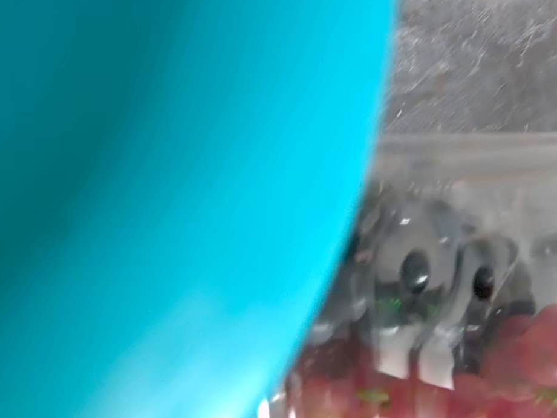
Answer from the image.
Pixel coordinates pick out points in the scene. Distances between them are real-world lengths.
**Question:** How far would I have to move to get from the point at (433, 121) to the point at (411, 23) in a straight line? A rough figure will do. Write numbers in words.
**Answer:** forty millimetres

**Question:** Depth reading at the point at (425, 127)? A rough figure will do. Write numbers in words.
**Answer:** one hundred seventy-six millimetres

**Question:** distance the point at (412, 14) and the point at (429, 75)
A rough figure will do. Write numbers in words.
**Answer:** twenty-five millimetres

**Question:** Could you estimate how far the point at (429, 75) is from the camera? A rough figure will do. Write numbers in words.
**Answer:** one hundred seventy-five millimetres

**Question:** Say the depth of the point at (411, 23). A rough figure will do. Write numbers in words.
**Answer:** one hundred sixty-six millimetres

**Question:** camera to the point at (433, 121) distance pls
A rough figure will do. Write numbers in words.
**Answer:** one hundred seventy-eight millimetres

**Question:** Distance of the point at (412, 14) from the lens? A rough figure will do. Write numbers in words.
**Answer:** one hundred sixty-seven millimetres

